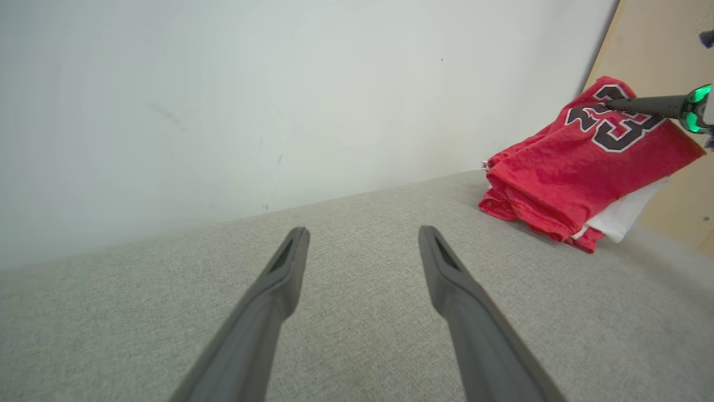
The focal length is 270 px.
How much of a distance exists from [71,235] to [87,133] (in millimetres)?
145

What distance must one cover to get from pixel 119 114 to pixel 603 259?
0.593 meters

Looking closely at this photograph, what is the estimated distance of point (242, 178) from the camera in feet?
1.512

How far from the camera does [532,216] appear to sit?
0.316 m

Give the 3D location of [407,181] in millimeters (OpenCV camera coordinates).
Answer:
(136, -33, 715)

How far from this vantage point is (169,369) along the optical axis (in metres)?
0.137

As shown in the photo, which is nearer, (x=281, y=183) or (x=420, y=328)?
(x=420, y=328)

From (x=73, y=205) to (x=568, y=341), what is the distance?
544 millimetres

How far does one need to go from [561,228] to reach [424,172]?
450mm

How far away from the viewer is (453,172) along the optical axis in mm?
812

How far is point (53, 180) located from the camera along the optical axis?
1.053 feet

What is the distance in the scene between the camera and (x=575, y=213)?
0.303 metres

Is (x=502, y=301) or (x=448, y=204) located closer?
(x=502, y=301)

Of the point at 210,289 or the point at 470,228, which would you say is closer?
the point at 210,289

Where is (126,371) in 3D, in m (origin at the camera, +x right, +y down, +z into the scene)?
(-0.117, 0.091, 0.134)

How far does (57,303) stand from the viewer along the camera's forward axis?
0.171 meters

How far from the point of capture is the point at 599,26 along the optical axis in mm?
956

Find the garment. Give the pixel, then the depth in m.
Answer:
(563,167), 0.321 m
